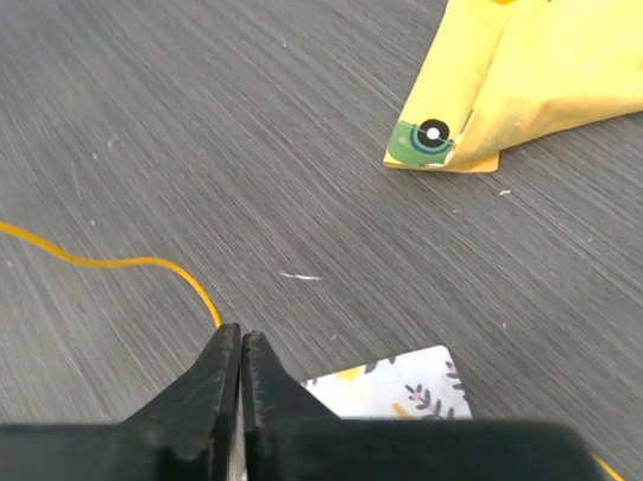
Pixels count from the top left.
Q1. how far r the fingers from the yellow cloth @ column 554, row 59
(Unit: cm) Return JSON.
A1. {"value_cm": 25.5}

